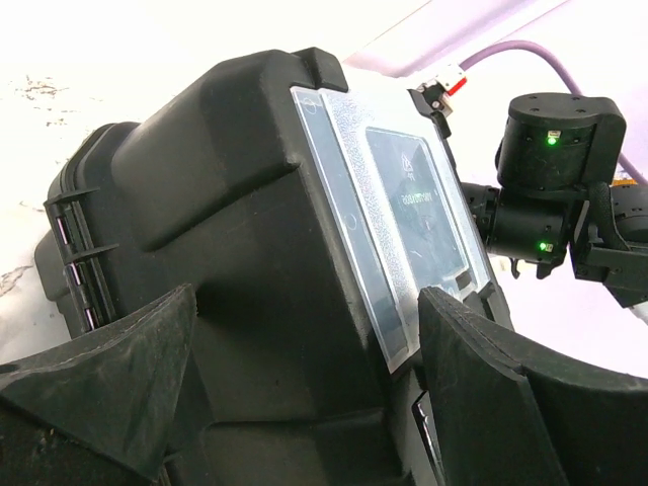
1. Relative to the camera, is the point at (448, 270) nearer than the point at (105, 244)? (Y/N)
N
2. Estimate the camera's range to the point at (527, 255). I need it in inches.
I'd say 12 inches.
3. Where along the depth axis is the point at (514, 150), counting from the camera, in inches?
Somewhere near 11 inches.
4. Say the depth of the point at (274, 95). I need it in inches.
Looks like 5 inches.
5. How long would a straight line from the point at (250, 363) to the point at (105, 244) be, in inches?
~3 inches
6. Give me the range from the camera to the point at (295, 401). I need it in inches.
I'd say 5 inches.
